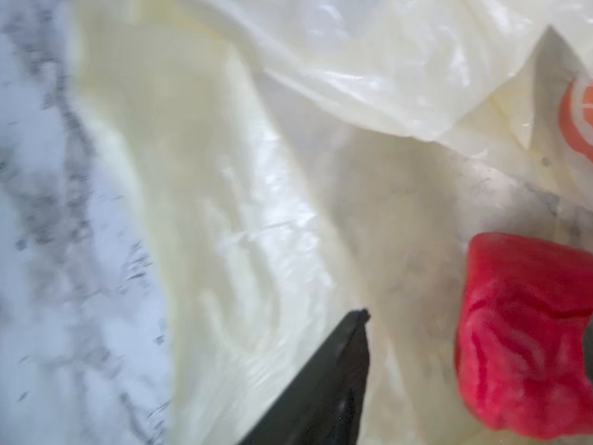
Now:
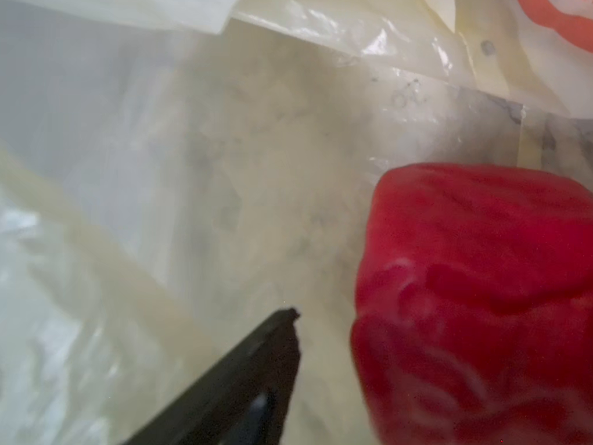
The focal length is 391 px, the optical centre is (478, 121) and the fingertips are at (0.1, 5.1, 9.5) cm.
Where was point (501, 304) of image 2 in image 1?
[554, 312]
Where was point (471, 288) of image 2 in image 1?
[539, 301]
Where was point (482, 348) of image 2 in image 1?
[543, 335]
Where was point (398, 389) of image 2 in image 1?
[491, 359]
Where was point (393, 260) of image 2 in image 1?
[493, 281]
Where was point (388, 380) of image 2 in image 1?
[485, 353]
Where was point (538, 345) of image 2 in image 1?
[572, 340]
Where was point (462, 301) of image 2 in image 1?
[533, 307]
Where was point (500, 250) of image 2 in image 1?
[555, 283]
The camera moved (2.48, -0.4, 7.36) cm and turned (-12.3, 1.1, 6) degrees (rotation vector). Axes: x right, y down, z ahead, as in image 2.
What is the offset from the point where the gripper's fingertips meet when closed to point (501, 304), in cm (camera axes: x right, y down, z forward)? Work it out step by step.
In image 1: (554, 312)
Lens distortion: small, but non-square pixels can throw off triangulation
Estimated depth ≈ 8.4 cm
Right of the camera ≈ 0.5 cm
Down from the camera ≈ 3.6 cm
Offset = (right, down, depth) - fingertips = (0.5, 3.6, 8.4) - (0.1, 5.1, 9.5) = (0.4, -1.5, -1.1) cm
Would closing now pinch that exact spot? maybe
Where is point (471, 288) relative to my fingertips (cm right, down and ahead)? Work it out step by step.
In image 1: (539, 301)
Lens distortion: small, but non-square pixels can throw off triangulation
Estimated depth ≈ 8.4 cm
Right of the camera ≈ -0.2 cm
Down from the camera ≈ 3.4 cm
Offset = (right, down, depth) - fingertips = (-0.2, 3.4, 8.4) - (0.1, 5.1, 9.5) = (-0.3, -1.7, -1.1) cm
Would closing now pinch that exact spot? no
